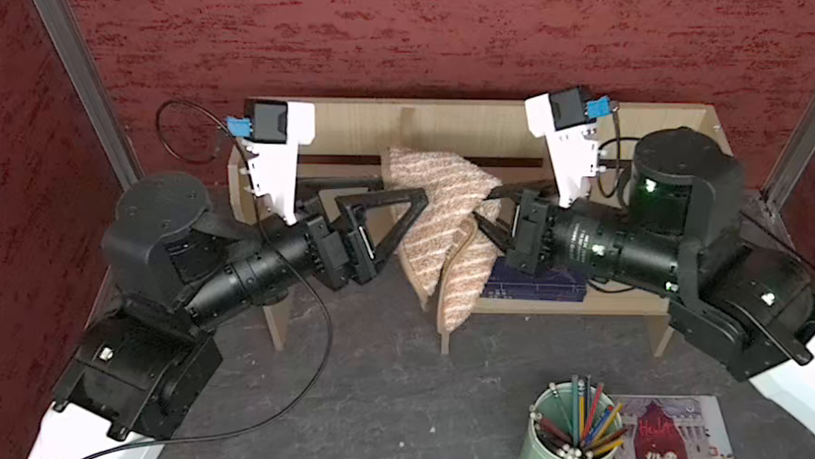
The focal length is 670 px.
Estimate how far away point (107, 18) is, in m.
1.00
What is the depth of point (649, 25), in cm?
100.6
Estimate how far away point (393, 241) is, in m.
0.52
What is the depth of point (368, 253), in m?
0.50
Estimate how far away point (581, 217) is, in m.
0.52
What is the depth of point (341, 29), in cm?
101.3
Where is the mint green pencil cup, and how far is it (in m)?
(572, 430), 0.829 m
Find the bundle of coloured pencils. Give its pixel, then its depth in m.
(582, 430), 0.825 m
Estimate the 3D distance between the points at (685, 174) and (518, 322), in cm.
64.6
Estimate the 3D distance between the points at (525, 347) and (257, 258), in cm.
62.3
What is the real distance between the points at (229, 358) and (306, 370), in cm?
11.8
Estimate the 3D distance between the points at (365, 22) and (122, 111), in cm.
45.9
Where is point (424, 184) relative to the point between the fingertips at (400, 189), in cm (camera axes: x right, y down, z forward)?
2.0, -0.5, 1.2
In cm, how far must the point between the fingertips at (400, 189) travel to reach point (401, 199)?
4.9
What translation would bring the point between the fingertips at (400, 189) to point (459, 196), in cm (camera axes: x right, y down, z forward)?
5.0, 0.7, -0.8
